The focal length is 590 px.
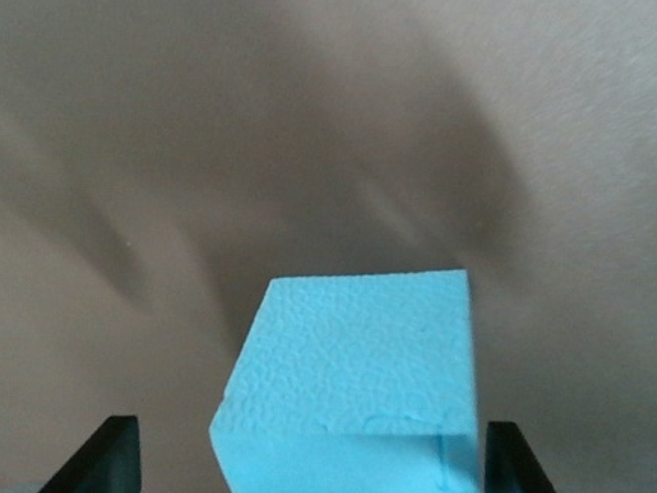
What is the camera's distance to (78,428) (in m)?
0.232

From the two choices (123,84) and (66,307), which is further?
(66,307)

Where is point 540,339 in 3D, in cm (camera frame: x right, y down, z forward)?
(6.3, 2.7, 17.3)

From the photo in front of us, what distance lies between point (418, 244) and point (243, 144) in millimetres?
55

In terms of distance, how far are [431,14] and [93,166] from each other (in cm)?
10.2

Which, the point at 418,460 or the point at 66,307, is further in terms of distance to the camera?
the point at 66,307

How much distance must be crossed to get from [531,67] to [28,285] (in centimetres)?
16.8

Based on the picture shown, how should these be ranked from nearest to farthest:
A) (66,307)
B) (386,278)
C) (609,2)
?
(609,2) → (386,278) → (66,307)

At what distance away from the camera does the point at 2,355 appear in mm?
217

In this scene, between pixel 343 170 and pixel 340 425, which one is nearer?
pixel 340 425

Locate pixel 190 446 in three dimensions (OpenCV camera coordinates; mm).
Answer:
(-52, 76, 226)

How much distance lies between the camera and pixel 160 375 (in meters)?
0.209

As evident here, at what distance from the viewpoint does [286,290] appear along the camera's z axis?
17.0 centimetres

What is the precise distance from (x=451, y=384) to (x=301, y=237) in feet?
0.202

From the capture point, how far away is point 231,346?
0.643 feet

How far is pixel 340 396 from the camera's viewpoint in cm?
13.4

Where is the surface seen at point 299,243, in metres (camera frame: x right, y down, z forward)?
(-0.008, -0.001, 0.170)

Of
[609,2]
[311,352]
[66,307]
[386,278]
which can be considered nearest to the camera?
[609,2]

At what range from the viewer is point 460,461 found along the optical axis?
0.400 feet

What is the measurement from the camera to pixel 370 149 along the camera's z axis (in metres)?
0.151

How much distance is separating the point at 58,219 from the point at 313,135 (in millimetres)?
85

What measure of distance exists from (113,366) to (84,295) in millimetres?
31

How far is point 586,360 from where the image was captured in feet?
0.572
